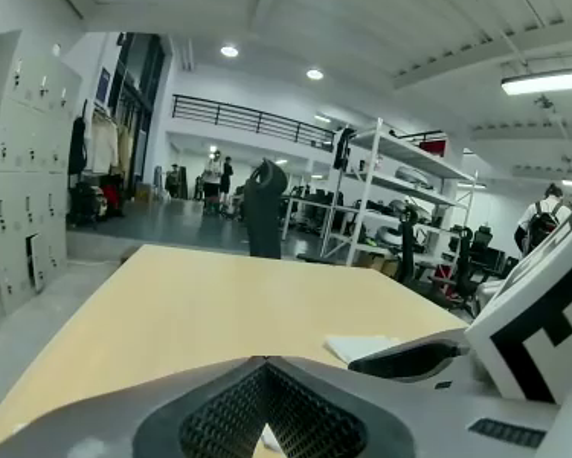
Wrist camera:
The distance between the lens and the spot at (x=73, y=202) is 201.7 cm.
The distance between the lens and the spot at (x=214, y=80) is 432.6 cm.
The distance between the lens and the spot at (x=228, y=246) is 277.6 cm.
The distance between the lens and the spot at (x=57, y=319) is 103.8 cm.
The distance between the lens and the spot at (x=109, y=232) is 218.3 cm.
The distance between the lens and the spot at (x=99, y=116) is 208.2 cm.
